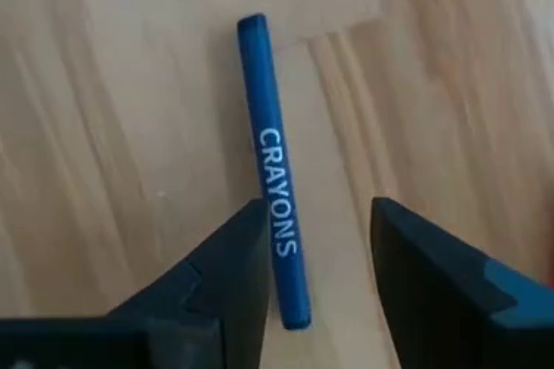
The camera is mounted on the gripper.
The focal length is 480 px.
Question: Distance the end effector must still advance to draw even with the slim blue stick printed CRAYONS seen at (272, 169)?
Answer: 1.0 centimeters.

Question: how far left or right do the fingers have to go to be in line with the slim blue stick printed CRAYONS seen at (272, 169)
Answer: Left by 1.2 centimeters.

